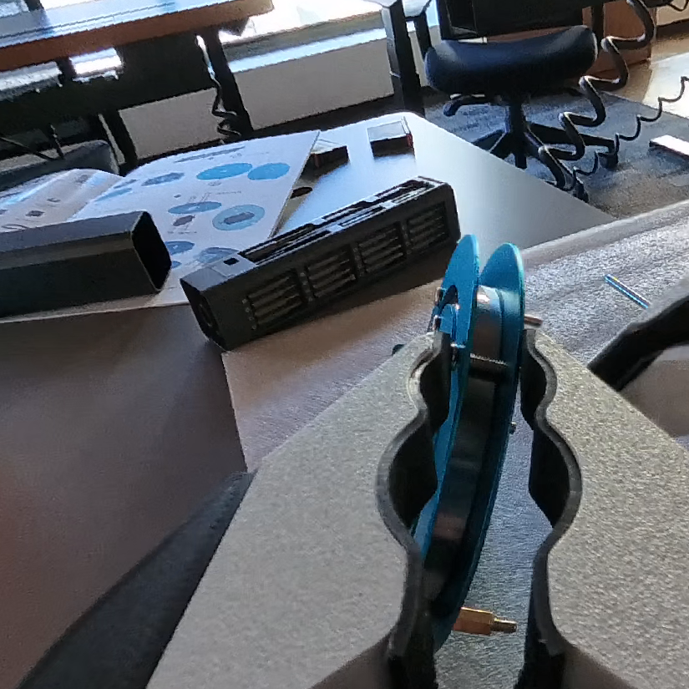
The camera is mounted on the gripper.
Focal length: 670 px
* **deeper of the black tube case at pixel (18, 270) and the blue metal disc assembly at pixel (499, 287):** The black tube case.
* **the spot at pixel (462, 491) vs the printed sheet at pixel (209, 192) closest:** The spot at pixel (462, 491).
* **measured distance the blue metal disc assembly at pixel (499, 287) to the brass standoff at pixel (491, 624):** 102 mm.
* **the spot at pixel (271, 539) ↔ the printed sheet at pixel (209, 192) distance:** 551 mm.
